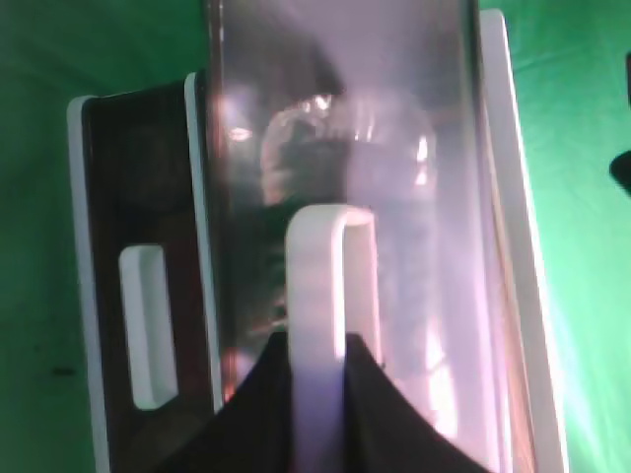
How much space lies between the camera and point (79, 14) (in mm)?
399

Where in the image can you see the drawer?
[345,148]

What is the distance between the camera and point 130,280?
0.303 m

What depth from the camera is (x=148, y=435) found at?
31.9cm

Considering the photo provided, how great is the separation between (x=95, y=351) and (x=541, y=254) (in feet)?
1.323

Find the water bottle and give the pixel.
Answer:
[380,197]

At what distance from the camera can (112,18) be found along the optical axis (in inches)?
17.56

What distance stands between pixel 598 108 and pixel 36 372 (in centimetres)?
51.4

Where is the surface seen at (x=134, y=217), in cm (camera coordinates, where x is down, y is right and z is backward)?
(-0.1, -12.8, -34.0)

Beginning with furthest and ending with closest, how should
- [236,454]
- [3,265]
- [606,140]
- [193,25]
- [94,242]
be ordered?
[193,25] → [606,140] → [94,242] → [3,265] → [236,454]

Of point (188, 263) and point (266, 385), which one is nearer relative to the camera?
point (266, 385)

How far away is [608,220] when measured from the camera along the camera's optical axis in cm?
46.0

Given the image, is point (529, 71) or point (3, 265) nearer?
point (3, 265)

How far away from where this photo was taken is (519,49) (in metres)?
0.498

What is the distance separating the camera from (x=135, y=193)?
13.46 inches

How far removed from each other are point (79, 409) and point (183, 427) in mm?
73

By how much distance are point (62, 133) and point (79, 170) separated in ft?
0.097

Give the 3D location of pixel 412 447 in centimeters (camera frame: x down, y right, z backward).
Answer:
(3.3, 1.4, -7.0)

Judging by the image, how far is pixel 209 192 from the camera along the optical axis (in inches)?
12.88
